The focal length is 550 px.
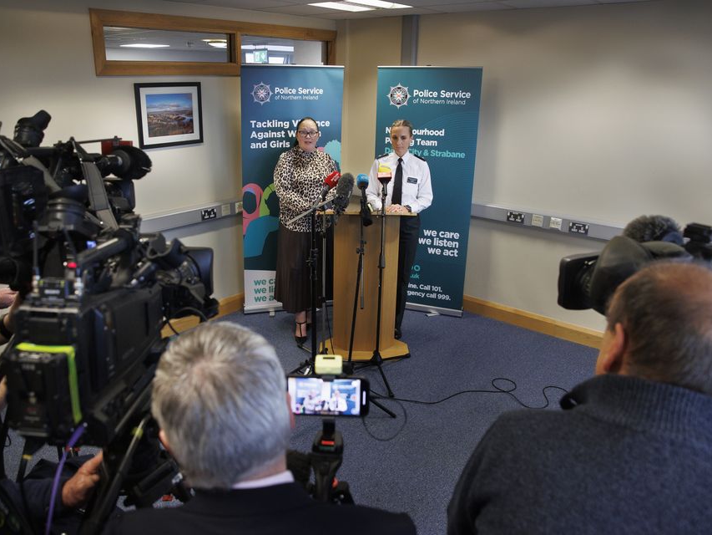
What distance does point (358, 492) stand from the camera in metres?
2.73

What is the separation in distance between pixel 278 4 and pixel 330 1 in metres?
0.42

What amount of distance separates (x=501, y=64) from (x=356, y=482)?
341cm

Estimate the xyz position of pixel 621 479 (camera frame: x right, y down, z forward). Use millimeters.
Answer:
(431, 344, 906)

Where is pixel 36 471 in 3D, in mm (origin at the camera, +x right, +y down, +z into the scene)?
(-956, 608, 1623)

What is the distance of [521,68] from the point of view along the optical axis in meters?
4.38

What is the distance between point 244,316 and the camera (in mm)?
4779

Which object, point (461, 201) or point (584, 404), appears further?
point (461, 201)

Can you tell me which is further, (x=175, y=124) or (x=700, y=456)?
(x=175, y=124)

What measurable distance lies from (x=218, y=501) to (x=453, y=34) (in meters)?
4.56

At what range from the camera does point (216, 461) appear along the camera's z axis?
0.89 meters

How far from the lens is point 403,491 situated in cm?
274

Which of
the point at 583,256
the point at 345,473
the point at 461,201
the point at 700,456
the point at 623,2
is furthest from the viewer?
the point at 461,201

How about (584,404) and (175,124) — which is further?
(175,124)

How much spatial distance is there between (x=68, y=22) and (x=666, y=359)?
3.68 m

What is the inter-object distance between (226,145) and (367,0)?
5.24ft

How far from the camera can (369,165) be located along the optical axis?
5376mm

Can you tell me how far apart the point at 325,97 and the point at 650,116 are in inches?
96.5

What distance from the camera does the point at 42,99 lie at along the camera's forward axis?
3267 mm

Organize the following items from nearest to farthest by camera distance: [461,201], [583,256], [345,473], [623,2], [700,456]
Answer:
[700,456] → [583,256] → [345,473] → [623,2] → [461,201]

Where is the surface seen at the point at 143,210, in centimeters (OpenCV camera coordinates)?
(-156, -42, 400)

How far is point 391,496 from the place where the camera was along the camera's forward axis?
270 centimetres

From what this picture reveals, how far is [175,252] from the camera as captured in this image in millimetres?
1479
